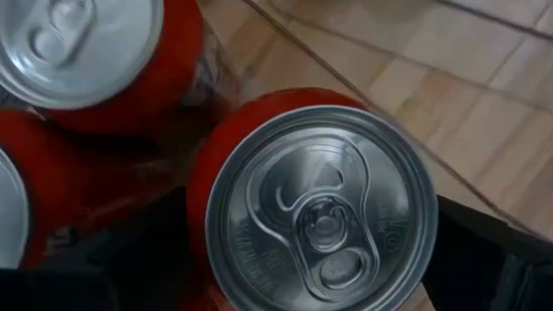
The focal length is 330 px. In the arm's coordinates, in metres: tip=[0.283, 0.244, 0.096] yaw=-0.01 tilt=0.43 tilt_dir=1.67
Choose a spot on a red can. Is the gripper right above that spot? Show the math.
Red can: pixel (314, 202)
Going straight down, the gripper lands at: (290, 201)
Error right in the picture ≈ 0.004 m
Error up in the picture ≈ 0.003 m
Picture right, in the arm's axes = (cos(yaw), sin(yaw)) = (cos(-0.01), sin(-0.01)) = (1.000, -0.010)
Picture up, in the arm's axes = (-sin(yaw), cos(yaw)) = (0.010, 1.000)
Move = error right * picture right + error up * picture up = 0.004 * (1.000, -0.010) + 0.003 * (0.010, 1.000) = (0.004, 0.003) m
Goal = tip + move = (0.283, 0.244) + (0.004, 0.003) = (0.287, 0.247) m
Length of the move = sqrt(0.004^2 + 0.003^2) = 0.005 m
Lined up (within 0.02 m)? 0.005 < 0.02, so yes
